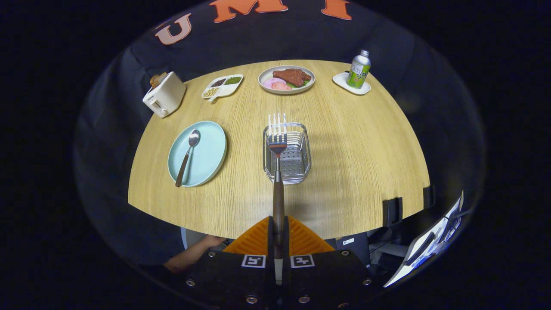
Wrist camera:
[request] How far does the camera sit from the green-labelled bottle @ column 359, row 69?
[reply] 31.3cm
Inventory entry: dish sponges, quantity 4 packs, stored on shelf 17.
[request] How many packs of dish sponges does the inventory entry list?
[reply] The entry lists 4 packs of dish sponges.
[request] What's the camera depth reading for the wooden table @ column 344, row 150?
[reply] 32.6cm
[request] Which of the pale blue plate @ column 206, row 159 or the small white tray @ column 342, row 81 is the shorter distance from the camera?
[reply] the pale blue plate
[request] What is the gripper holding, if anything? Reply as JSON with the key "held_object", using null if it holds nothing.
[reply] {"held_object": "fork"}
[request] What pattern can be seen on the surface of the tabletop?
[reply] Light wood grain
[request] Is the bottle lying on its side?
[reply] No, the bottle is standing upright.
